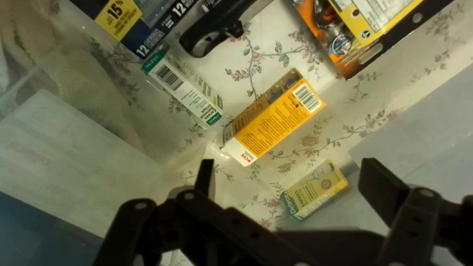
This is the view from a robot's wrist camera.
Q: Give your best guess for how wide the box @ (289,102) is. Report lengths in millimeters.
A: 63
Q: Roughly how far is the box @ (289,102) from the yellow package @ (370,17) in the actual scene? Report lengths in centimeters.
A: 12.5
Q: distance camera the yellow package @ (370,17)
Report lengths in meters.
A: 0.292
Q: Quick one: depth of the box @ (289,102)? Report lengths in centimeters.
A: 33.4
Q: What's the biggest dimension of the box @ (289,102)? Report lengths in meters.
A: 0.137
